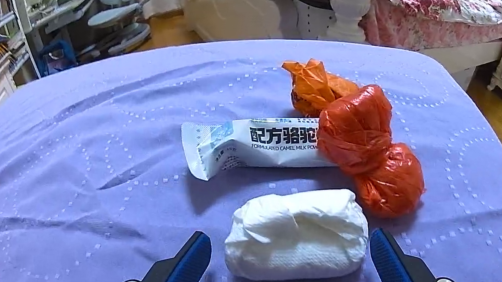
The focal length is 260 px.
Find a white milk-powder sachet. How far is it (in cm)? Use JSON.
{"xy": [252, 146], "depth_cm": 14.8}
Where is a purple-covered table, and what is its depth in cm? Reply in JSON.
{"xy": [72, 178], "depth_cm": 15.5}
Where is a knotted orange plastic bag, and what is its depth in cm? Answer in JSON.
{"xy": [363, 144], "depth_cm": 13.0}
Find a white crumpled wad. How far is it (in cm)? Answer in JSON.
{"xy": [297, 238], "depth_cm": 10.7}
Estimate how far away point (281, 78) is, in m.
0.239
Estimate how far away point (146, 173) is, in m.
0.162
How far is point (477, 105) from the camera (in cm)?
129.9
